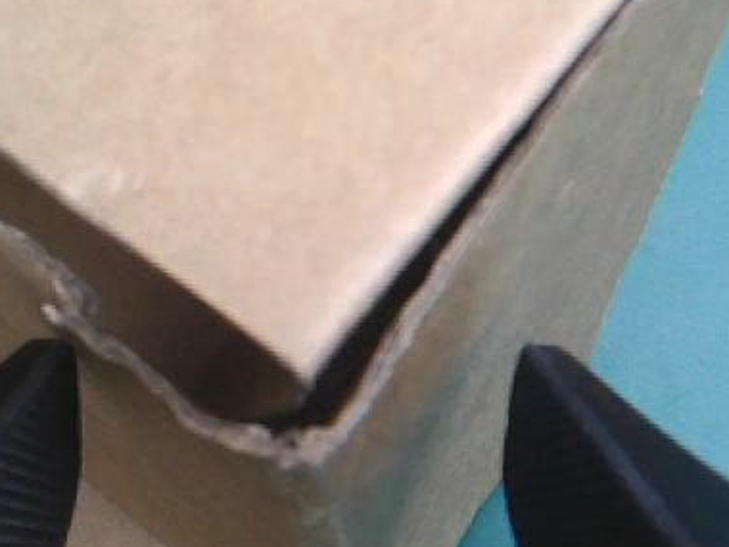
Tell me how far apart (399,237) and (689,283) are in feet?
0.71

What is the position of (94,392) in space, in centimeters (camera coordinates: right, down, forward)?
(-4.0, 1.8, 14.2)

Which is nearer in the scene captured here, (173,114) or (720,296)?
(173,114)

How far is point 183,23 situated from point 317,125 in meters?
0.02

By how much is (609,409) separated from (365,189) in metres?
0.04

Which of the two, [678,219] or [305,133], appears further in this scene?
[678,219]

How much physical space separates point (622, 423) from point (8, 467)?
0.06 m

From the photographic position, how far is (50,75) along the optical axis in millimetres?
100

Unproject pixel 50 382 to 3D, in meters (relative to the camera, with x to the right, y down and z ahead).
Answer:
(-0.035, 0.012, 0.106)

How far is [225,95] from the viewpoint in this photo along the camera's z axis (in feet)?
0.32

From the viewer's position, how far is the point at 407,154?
9.3cm

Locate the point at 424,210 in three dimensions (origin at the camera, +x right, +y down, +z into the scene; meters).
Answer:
(0.006, -0.006, 0.091)

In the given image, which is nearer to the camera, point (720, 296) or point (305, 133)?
point (305, 133)

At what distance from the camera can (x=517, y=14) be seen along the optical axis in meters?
0.10

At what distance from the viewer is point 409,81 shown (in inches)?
3.79

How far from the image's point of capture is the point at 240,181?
9.3 cm

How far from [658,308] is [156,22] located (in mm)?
215

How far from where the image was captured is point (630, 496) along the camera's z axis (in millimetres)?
91

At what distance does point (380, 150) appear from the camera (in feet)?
0.31

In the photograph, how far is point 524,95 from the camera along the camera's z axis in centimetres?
9.6
